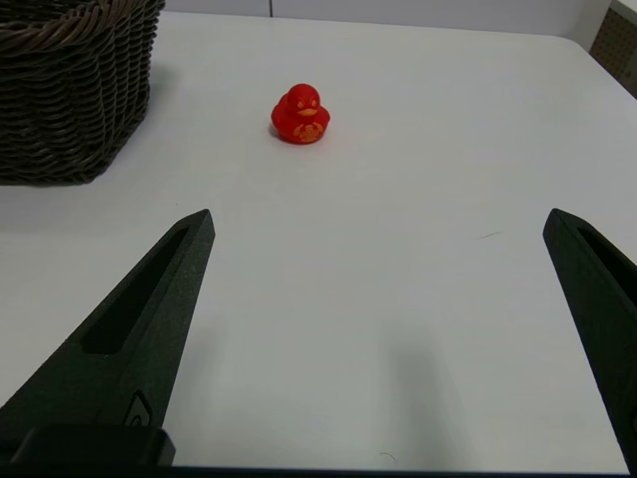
So how far away from us is the point at column 586, row 115 in this picture? No need to be exact. Answer: 41 cm
What's the camera depth reading for the point at column 633, row 155? No need to be exact. Answer: 35 cm
Estimate the extra distance from the camera to the point at column 244, row 377 compared with the point at column 621, row 382. No need to be exact. Answer: 11 cm
If I'm looking through this camera, how far away is the point at column 428, row 201? No need to be exact. Answer: 29 cm
what is distance of the point at column 58, row 48 to the camera
No need to be exact. Answer: 23 cm
What is the depth value of the point at column 229, row 204? No need to be exact. Answer: 28 cm
